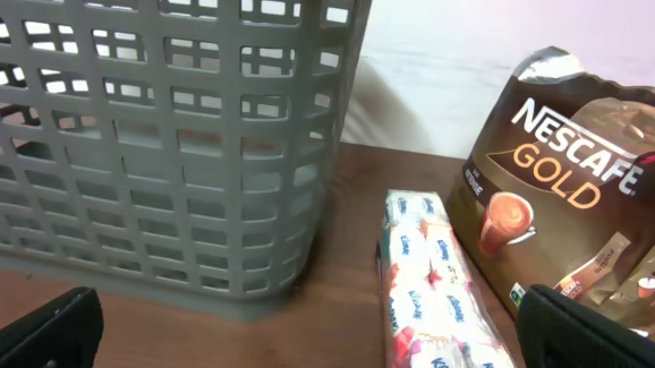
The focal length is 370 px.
Between the spot at x=77, y=151 and the spot at x=504, y=185, the one closer to the camera is the spot at x=77, y=151.
Between the spot at x=77, y=151 and the spot at x=332, y=40, the distance is 16 centimetres.
Seen from the camera, of the spot at x=631, y=57 and the spot at x=81, y=160 the further one is the spot at x=631, y=57.
